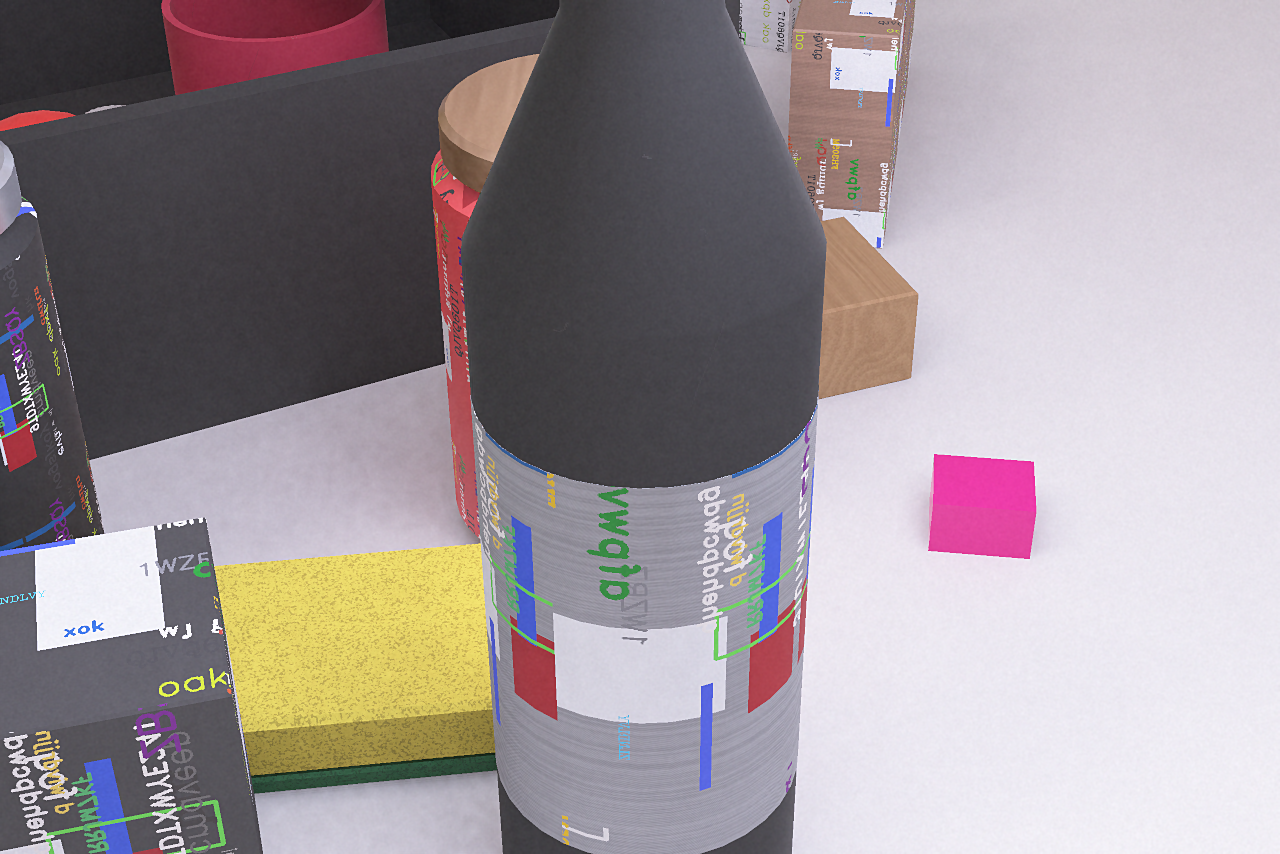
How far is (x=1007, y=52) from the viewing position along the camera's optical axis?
917 mm

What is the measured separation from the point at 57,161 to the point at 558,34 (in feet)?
0.92

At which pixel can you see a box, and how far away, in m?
(849, 105), 0.730 m

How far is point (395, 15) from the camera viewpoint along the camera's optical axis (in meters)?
0.94

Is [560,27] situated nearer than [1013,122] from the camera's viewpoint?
Yes

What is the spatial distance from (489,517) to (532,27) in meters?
0.28

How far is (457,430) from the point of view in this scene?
1.938 feet

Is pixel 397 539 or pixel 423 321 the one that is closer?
pixel 397 539

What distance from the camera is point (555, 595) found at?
41.0cm

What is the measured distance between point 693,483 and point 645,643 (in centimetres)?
4.3

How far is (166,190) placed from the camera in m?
0.61

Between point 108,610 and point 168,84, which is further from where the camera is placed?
point 168,84

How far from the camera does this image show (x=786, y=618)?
1.406 ft

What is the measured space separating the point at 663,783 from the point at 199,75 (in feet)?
1.22

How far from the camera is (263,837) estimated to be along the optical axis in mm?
510

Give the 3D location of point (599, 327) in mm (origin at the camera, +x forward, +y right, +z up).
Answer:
(366, -8, 19)

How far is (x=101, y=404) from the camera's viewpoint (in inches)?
25.24

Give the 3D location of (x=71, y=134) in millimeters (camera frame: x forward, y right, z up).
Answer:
(587, -175, 90)
